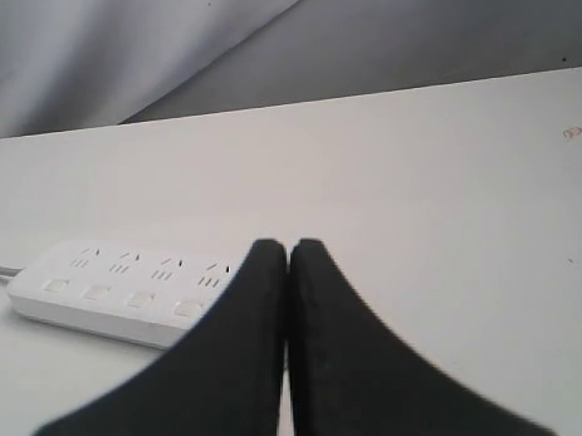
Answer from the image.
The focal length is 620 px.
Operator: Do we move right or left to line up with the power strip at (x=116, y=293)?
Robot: left
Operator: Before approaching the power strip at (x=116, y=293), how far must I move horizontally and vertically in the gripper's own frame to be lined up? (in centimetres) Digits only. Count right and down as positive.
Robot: -11.3, 17.9
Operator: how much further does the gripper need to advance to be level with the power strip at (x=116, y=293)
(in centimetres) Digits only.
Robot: 27.4
